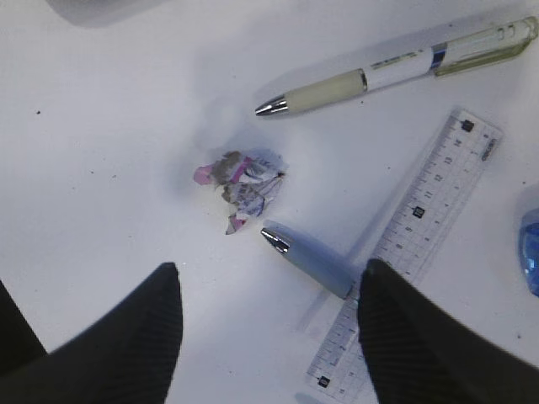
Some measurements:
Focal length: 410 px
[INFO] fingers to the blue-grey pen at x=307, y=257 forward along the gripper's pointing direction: 7.9 centimetres.
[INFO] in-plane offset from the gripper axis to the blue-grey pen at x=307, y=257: 2.2 centimetres to the right / 4.9 centimetres down.
